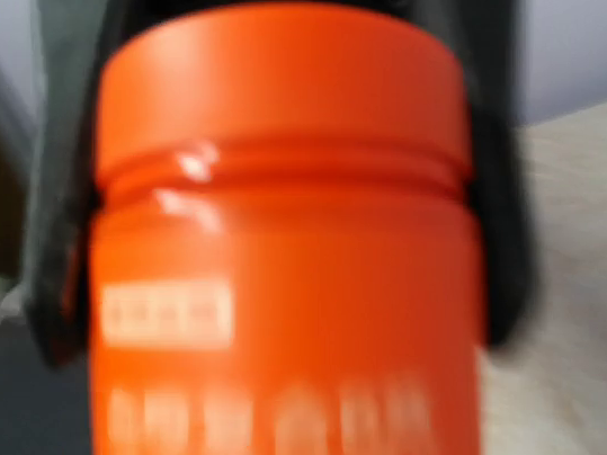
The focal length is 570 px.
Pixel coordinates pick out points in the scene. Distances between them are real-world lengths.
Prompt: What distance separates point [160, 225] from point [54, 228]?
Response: About 2.2cm

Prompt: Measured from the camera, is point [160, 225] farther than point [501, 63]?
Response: No

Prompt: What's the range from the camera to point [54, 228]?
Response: About 7.3cm

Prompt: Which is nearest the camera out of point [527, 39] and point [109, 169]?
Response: Point [109, 169]

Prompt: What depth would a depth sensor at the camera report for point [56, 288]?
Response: About 7.2cm

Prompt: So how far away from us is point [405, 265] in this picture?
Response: About 5.7cm

